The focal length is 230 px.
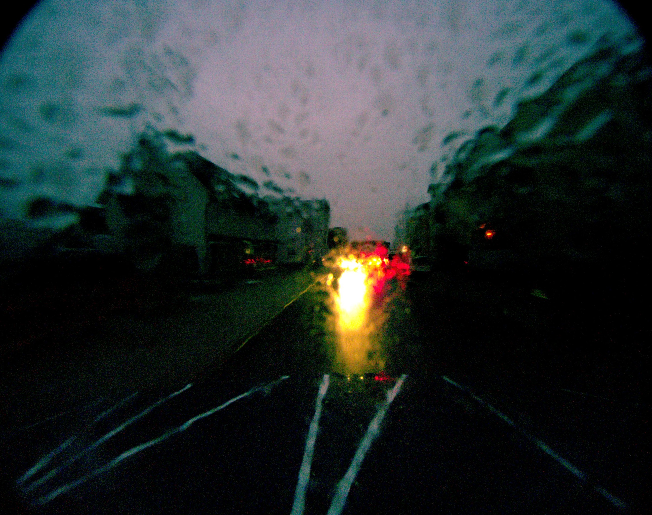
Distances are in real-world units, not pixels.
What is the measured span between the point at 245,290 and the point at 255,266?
12.2 m

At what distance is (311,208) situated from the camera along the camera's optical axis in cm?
4117

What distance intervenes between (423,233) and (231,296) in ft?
87.5

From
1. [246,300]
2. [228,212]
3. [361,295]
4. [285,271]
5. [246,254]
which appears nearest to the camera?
[246,300]

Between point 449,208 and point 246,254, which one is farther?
point 246,254

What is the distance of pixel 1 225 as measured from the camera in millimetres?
8273

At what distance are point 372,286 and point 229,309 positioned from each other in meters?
9.05

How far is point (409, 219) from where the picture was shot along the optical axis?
23.1m

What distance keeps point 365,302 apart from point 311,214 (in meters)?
33.5

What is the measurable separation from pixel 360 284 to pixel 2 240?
15.8 metres

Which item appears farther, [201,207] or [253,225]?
[253,225]

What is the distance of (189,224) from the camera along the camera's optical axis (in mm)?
19669

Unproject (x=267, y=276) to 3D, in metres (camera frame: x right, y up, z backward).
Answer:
(-5.42, -1.49, -20.80)

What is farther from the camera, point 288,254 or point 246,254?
point 288,254

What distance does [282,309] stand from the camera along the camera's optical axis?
7737mm

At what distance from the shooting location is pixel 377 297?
10127mm

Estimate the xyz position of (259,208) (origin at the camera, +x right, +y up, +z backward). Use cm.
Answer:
(-822, 625, -2774)

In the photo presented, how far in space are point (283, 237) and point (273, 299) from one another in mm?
30119

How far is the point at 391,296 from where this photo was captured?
10282 mm

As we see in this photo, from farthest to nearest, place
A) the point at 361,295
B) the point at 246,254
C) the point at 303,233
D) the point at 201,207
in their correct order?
the point at 303,233 > the point at 246,254 > the point at 201,207 > the point at 361,295

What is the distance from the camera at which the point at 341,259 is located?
5395 centimetres

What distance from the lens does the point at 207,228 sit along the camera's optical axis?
19.4 metres

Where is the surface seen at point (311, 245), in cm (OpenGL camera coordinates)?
(-273, 251, -3887)
